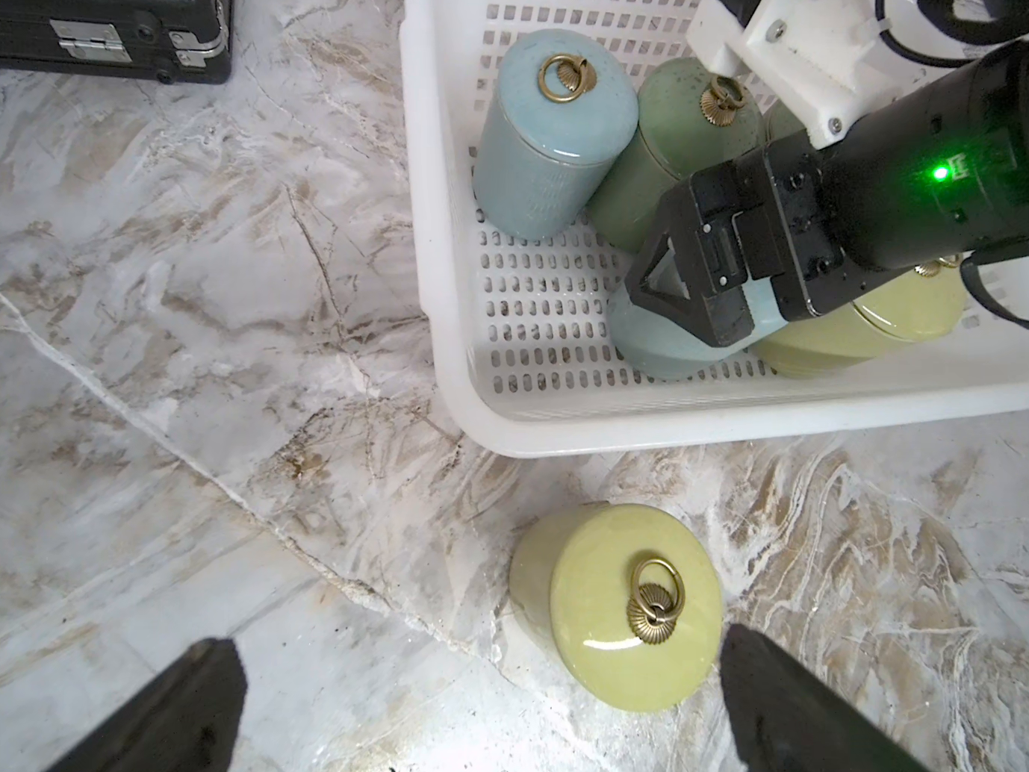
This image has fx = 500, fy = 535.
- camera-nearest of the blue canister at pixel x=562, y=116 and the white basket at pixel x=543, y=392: blue canister
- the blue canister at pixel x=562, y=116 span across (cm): 7.1
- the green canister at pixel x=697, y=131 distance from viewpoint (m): 0.270
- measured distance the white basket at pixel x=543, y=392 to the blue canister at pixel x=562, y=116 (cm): 14.8
